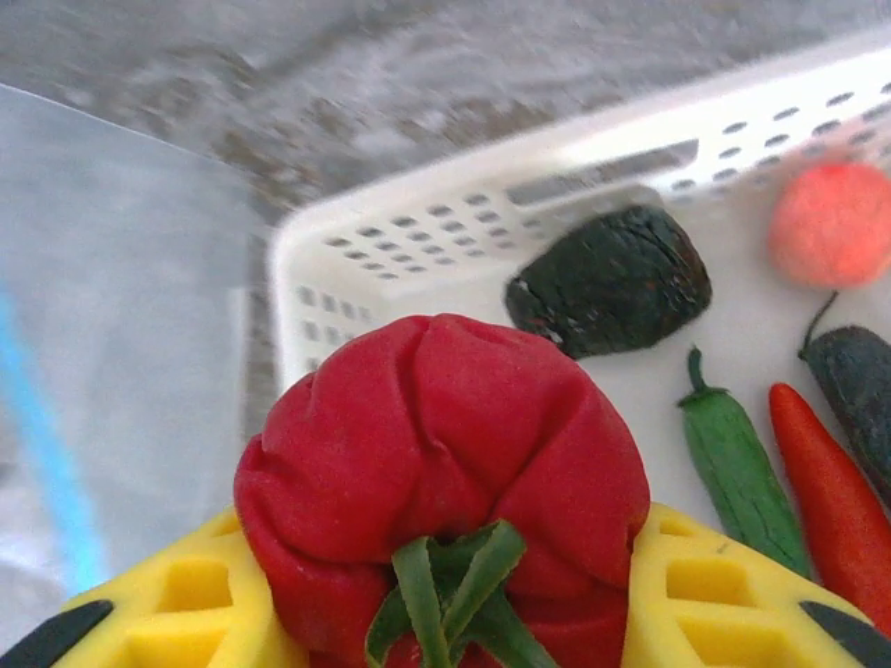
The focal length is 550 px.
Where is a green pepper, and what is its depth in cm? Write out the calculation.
Pixel: (731, 462)
Opposite edges: (705, 484), (766, 455)
Size in the image = sqrt((766 - 705)^2 + (484 - 455)^2) = 68 px
Actual size ≈ 2.4 cm
Distance from the camera = focal length * actual size / size in the image = 550 * 2.4 / 68 = 19.4 cm
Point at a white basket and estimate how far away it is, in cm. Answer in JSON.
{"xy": [432, 240], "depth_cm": 23.0}
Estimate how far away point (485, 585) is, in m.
0.065
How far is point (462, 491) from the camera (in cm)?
6.9
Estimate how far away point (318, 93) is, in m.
0.323
